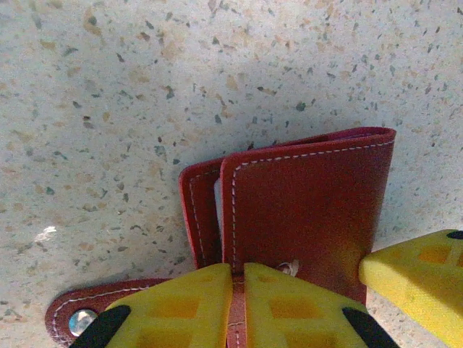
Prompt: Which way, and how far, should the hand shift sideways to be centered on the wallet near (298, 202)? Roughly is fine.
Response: 21 millimetres right

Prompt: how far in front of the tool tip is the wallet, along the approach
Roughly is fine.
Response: 12 millimetres

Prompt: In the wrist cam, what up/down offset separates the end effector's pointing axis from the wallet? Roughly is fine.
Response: 22 millimetres up

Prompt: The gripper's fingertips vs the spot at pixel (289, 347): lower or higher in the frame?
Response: higher

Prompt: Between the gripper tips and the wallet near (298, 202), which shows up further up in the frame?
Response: the wallet near (298, 202)

